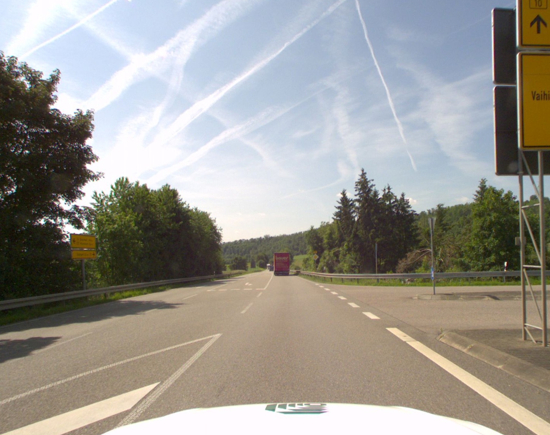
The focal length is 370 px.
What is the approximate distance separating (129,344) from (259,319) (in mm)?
3796

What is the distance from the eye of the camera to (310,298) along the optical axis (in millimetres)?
16314

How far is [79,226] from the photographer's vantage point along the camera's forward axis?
21.3 meters

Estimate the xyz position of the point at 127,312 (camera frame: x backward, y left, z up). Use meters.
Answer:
(-13.33, 5.27, -3.37)

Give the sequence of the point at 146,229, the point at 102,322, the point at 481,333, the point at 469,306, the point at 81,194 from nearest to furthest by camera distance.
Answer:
1. the point at 481,333
2. the point at 102,322
3. the point at 469,306
4. the point at 81,194
5. the point at 146,229

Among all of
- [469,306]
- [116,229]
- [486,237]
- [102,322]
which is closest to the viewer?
[102,322]

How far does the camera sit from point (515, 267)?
25.7 meters

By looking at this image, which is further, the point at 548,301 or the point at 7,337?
the point at 548,301

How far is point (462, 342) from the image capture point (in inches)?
244

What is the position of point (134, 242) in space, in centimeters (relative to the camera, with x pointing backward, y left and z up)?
(-2963, 1090, -202)

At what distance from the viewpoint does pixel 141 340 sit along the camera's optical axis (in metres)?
7.50

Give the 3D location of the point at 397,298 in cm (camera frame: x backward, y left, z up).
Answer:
(-1531, -516, -338)

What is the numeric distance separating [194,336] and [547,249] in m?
35.8

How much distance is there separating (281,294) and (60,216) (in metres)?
12.8

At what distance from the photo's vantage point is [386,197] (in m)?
49.0

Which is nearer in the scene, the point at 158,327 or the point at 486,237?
the point at 158,327

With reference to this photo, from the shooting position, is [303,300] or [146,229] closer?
[303,300]

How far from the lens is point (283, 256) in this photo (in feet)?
205

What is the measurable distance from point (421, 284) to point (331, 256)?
35.4m

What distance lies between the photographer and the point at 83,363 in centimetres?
586

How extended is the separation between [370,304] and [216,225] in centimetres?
5193

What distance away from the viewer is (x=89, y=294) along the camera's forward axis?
18282mm

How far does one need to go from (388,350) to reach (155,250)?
31.9 metres
